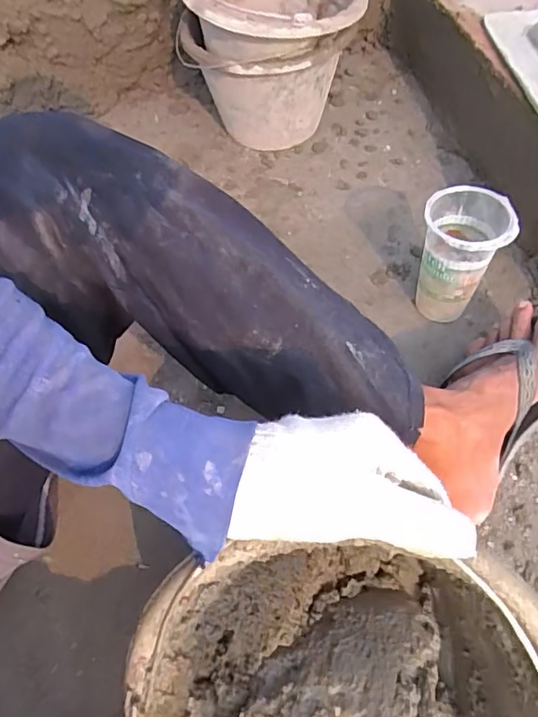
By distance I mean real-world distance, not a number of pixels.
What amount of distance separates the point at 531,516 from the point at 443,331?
0.235 meters

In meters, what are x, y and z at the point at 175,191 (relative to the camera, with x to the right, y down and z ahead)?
(-0.074, -0.132, 0.426)

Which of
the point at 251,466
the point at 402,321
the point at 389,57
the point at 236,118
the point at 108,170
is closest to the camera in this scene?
the point at 251,466

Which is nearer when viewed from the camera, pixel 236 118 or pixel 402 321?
pixel 402 321

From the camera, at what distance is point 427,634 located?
0.324m

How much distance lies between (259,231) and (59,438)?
0.844 feet

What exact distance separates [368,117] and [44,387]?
77.2 centimetres

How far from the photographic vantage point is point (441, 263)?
604 millimetres

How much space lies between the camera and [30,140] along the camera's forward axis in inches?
14.55

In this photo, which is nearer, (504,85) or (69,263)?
(69,263)

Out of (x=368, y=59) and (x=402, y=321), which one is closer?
(x=402, y=321)

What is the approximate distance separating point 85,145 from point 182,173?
3.03 inches

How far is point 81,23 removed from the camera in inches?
31.44

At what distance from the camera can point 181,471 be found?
283mm

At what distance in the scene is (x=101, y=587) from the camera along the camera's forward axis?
0.539 meters

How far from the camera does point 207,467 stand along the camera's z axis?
0.283 m

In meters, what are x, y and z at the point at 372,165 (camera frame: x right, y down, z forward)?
(0.158, -0.297, 0.834)

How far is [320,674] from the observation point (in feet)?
0.973

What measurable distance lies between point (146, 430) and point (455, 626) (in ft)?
0.983

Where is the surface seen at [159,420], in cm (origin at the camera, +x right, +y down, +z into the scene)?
(-6.0, 3.3, 29.6)

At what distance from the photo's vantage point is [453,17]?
2.568 feet

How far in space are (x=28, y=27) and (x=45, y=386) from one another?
0.742 m

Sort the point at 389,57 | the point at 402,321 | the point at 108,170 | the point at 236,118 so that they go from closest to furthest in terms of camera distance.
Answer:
1. the point at 108,170
2. the point at 402,321
3. the point at 236,118
4. the point at 389,57
